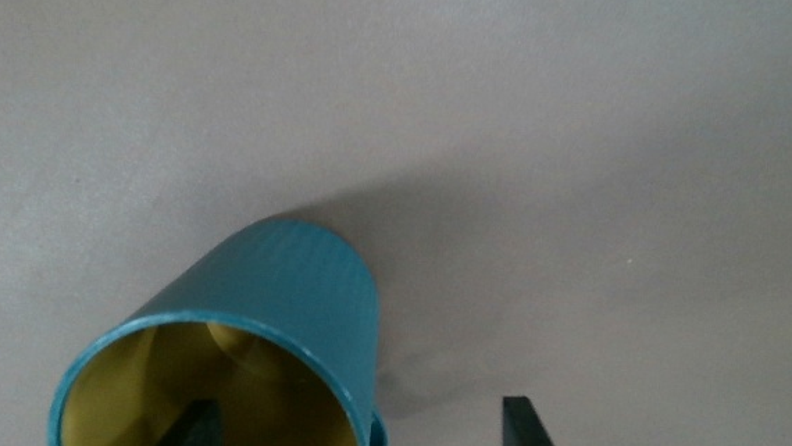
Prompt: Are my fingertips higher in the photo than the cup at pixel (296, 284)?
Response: no

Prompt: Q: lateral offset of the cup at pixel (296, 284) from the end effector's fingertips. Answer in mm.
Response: left 18 mm

